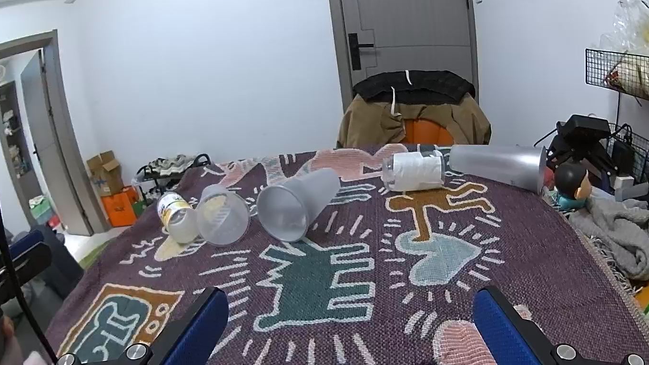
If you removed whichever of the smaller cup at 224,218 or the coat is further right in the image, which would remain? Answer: the smaller cup
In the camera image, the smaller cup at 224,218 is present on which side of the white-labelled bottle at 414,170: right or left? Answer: left
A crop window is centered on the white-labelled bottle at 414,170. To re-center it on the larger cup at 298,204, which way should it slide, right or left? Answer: left
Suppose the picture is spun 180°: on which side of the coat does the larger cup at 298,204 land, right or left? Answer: right
